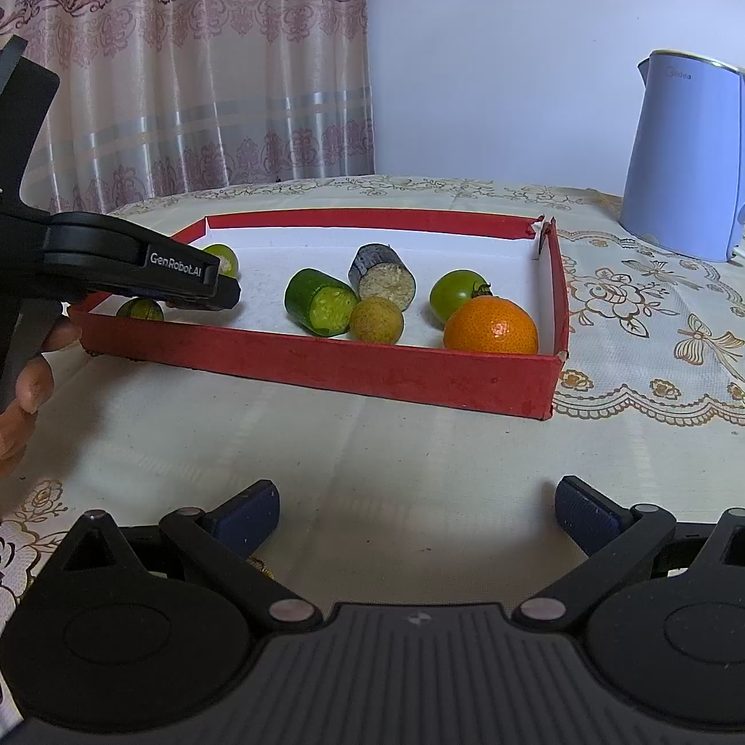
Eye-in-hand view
(1) Dragging both straight at the camera, does the blue kettle reach it after the green tomato at x=455, y=288?
Solution: yes
(2) Was the camera aimed too far left to have the blue kettle centred?
Solution: yes
(3) If you sort the blue kettle and the green tomato at x=455, y=288 by x ascending, which is at index 0, the blue kettle or the green tomato at x=455, y=288?
Solution: the green tomato
(4) Does the right half of the photo contain more or less of the bigger orange at x=486, y=321 than the left half?
Solution: more
(5) If this photo were turned upside down, which would then appear higher in it: the blue kettle or the bigger orange at x=486, y=321?
Solution: the bigger orange
